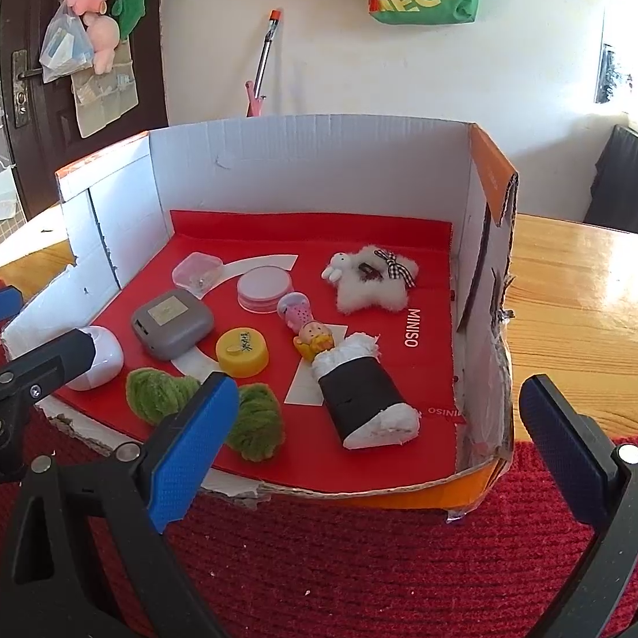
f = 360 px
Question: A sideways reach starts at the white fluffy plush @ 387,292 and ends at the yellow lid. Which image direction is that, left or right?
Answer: left

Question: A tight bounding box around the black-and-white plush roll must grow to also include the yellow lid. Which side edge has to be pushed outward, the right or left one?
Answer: left

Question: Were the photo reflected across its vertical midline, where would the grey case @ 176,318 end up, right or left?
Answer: right

